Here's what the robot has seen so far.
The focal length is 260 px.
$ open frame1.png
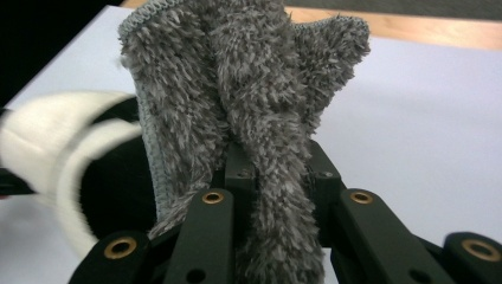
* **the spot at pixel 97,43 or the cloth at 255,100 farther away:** the spot at pixel 97,43
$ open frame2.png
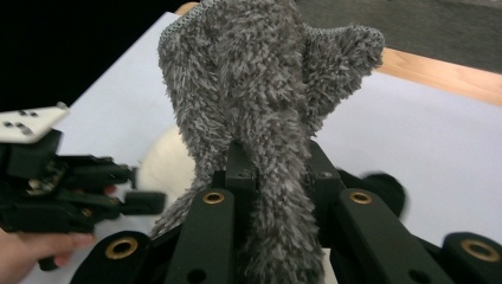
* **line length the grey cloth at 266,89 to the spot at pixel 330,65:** 1.4 inches
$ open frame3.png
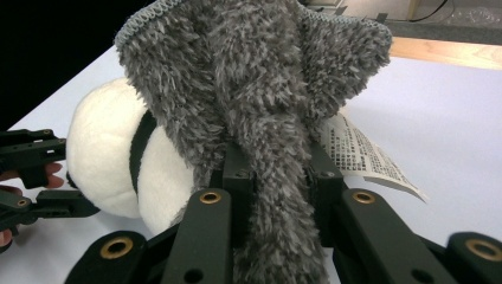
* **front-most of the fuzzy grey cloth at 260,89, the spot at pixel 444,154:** the fuzzy grey cloth at 260,89
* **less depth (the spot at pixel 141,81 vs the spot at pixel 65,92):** the spot at pixel 141,81
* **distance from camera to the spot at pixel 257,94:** 3.4 inches
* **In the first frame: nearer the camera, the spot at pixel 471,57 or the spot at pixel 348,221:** the spot at pixel 348,221
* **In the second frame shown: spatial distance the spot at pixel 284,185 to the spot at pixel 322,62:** 2.4 inches
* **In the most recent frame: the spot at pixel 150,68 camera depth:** 3.6 inches
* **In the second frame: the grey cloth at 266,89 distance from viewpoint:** 3.5 inches
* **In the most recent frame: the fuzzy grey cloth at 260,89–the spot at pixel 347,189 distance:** 1.6 inches
